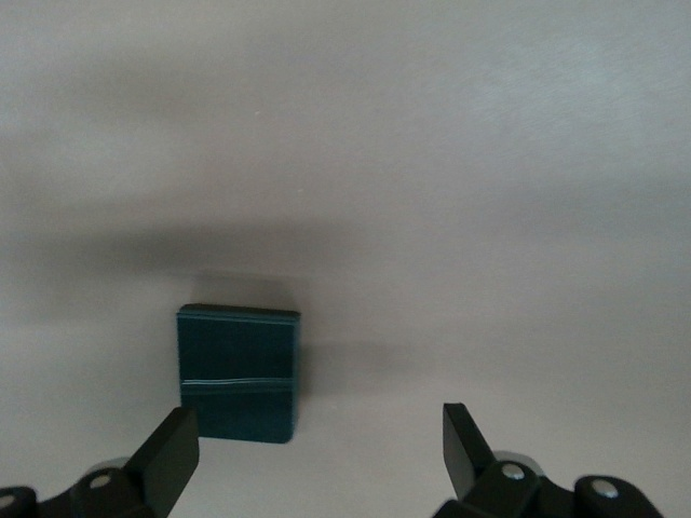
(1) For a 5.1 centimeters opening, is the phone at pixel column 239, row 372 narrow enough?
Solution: nope
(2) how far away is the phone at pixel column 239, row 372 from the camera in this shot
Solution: Roughly 24.6 centimeters from the viewpoint.
